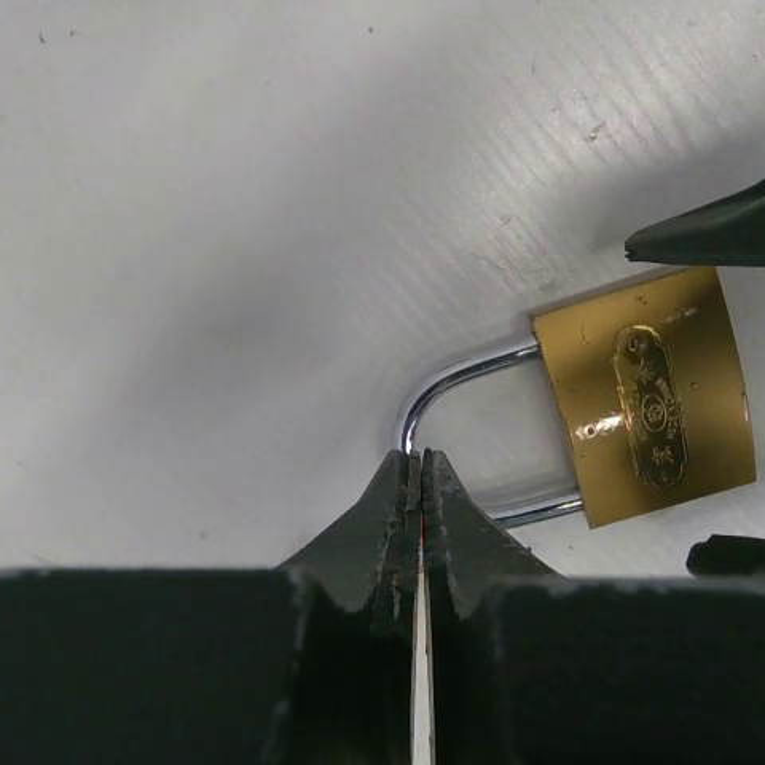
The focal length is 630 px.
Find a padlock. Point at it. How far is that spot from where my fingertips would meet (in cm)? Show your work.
Where the fingertips would meet: pixel (421, 464), depth ≈ 14.9 cm
Padlock: pixel (641, 359), depth ≈ 16.6 cm
Ahead = object depth - fingertip depth = 16.6 - 14.9 = 1.7 cm
Right of the fingertips ≈ 5.8 cm
Down from the fingertips ≈ -2.6 cm
Distance = √(ahead² + right² + down²) = √(1.7² + 5.8² + (-2.6)²) = 6.6 cm
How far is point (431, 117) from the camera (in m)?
0.166
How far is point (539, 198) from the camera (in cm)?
17.1
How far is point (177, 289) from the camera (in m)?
0.179
